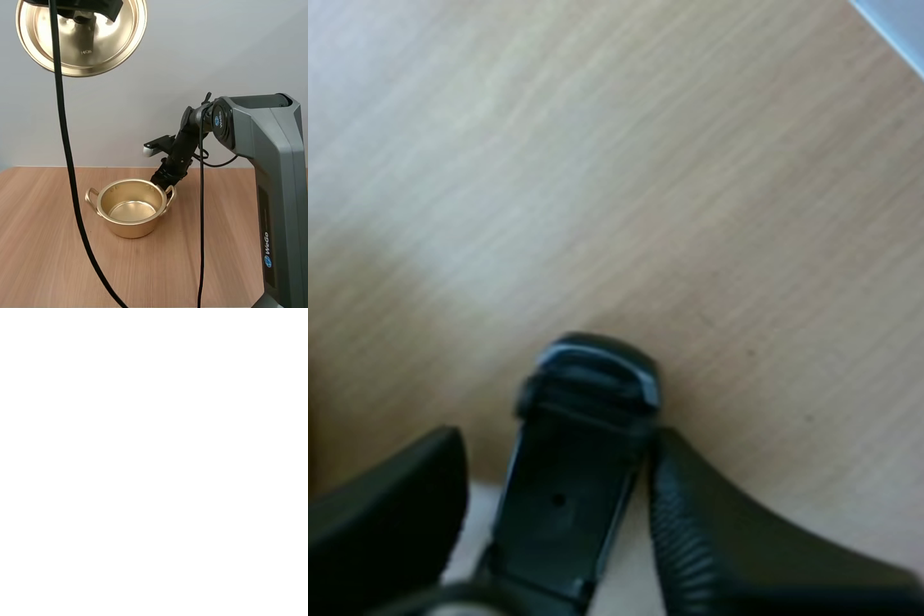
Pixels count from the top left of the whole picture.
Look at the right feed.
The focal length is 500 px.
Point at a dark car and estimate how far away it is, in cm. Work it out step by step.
Location: (577, 481)
Opposite edges: (514, 454), (628, 497)
Size in pixels = sqrt((628 - 514)^2 + (497 - 454)^2) = 122 px
Real size: about 2.6 cm
Distance = focal length * real size / size in pixels = 500 * 2.6 / 122 = 10.7 cm
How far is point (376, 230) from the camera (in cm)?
13.4
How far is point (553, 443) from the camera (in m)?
0.105
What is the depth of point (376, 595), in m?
0.076
